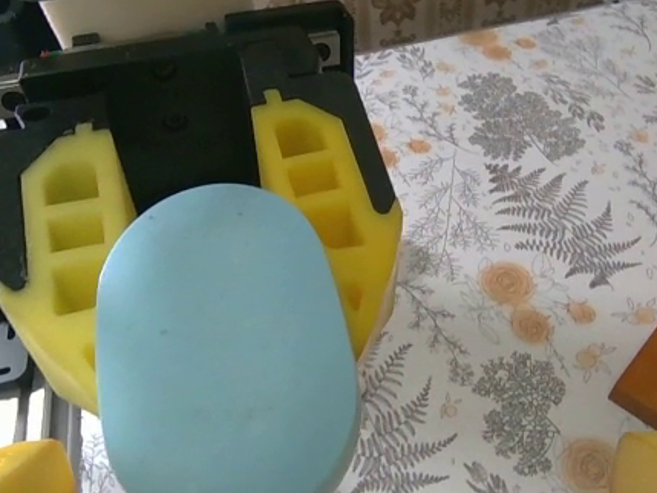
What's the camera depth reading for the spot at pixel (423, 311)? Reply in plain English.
The spot at pixel (423, 311) is at a depth of 44.5 cm.
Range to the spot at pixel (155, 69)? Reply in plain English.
The distance between the camera and the spot at pixel (155, 69) comes out to 14.5 cm.
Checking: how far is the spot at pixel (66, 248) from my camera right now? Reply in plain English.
The image puts the spot at pixel (66, 248) at a depth of 12.2 cm.
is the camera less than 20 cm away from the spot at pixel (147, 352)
yep
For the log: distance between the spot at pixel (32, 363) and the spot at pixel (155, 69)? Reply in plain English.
A straight line from the spot at pixel (32, 363) to the spot at pixel (155, 69) would be 36.6 cm long.
